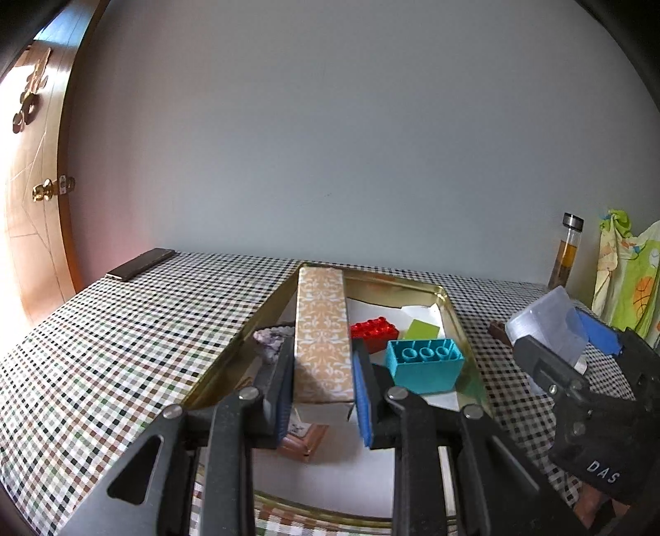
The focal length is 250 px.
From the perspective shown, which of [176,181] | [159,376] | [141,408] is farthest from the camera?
[176,181]

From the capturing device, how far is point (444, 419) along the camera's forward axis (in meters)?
0.07

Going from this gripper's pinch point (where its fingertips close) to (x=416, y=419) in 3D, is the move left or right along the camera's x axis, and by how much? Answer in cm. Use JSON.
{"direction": "right", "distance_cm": 2.7}

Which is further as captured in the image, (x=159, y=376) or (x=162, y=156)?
(x=162, y=156)

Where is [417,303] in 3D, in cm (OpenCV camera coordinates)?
(12.6, 3.1, 32.2)

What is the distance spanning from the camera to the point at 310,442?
13.3 centimetres

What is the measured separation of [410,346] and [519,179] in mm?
502

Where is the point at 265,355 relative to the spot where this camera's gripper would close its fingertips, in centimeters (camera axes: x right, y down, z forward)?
(-4.5, 2.3, 5.5)

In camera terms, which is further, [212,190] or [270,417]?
[212,190]

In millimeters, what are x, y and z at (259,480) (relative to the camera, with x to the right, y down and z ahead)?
(-40, 124, 117)

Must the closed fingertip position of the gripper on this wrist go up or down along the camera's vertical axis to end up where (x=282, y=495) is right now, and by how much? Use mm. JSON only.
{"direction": "down", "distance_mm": 94}

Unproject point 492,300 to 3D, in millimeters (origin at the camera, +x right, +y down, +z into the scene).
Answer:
(316, 37, 396)

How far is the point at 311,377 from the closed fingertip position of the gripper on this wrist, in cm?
3.5

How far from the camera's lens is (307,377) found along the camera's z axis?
0.10 meters

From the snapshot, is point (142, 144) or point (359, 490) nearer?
point (359, 490)

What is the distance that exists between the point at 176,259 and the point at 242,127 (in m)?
0.30

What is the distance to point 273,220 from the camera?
489 mm

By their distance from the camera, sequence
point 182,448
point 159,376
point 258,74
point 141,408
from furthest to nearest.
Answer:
point 258,74
point 159,376
point 141,408
point 182,448

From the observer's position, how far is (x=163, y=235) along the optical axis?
1.671 ft

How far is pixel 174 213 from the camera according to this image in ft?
1.60

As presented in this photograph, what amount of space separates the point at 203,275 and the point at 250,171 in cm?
22.2

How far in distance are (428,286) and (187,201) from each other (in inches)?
19.67

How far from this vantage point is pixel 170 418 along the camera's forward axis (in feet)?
0.19

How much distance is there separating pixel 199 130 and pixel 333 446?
573 millimetres

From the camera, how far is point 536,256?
472 mm

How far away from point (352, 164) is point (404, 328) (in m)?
0.32

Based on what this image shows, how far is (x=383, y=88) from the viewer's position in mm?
363
